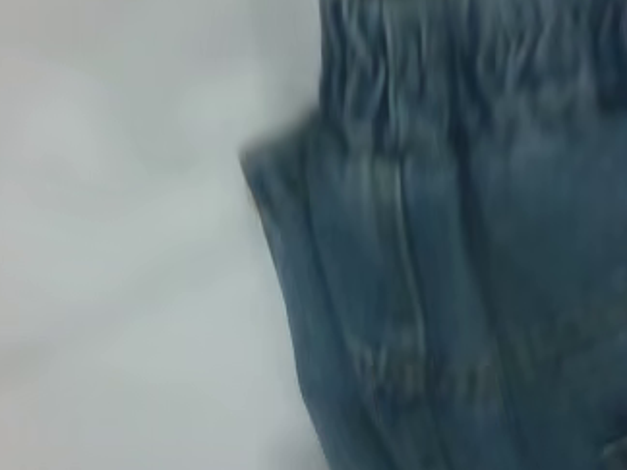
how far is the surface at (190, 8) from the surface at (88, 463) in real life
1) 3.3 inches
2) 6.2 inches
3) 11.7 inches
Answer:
2
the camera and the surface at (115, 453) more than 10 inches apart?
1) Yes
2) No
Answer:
1
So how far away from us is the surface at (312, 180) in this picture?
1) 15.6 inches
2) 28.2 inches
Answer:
1
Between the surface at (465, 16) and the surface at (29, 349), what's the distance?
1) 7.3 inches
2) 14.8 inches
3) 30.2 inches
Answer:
1
